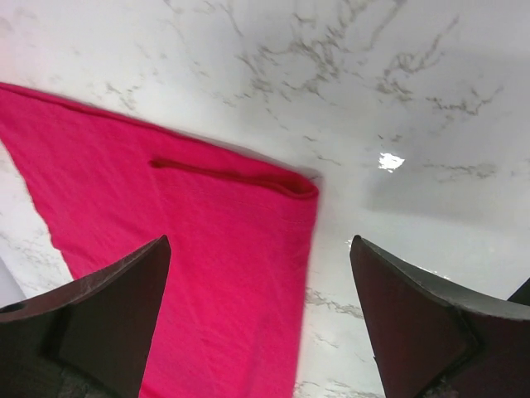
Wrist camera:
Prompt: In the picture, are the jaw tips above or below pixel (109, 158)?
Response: below

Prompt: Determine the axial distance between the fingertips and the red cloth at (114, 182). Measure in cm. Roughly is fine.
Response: ~10 cm

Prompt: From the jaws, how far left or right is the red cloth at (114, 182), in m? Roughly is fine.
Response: 0.12 m left

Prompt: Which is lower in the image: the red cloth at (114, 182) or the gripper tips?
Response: the gripper tips

